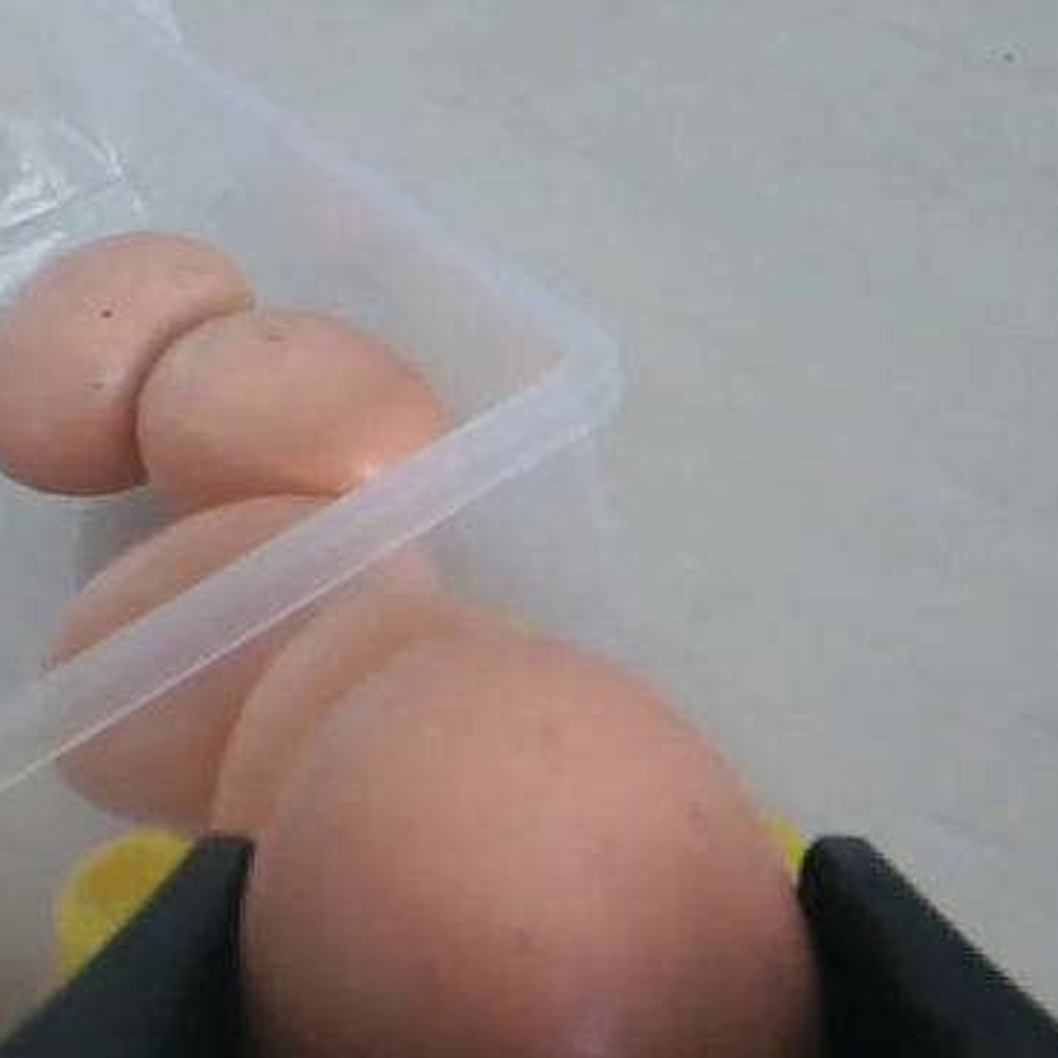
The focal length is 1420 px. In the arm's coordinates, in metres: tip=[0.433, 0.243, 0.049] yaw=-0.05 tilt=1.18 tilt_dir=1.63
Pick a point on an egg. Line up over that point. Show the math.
Egg: pixel (67, 359)
Where the gripper would land: (534, 940)
Offset right in the image ≈ -0.090 m
Offset up in the image ≈ 0.144 m
Image right, in the arm's axes = (cos(yaw), sin(yaw)) = (cos(-0.05), sin(-0.05)) = (0.999, -0.050)
Image up, in the arm's axes = (-sin(yaw), cos(yaw)) = (0.050, 0.999)
Move = offset right * image right + offset up * image up = -0.090 * (0.999, -0.050) + 0.144 * (0.050, 0.999) = (-0.083, 0.148) m
New position = tip + move = (0.433, 0.243) + (-0.083, 0.148) = (0.350, 0.391) m
Length of the move = sqrt((-0.083)^2 + 0.148^2) = 0.170 m
Lined up before the move (within 0.02 m)? 0.170 >= 0.02, so no
